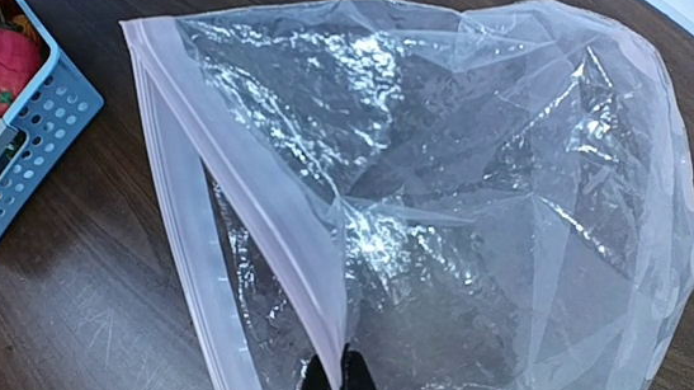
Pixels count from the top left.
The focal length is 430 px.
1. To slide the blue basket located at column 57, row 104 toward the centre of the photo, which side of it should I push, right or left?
left
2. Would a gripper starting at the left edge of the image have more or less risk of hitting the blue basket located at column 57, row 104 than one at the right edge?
more
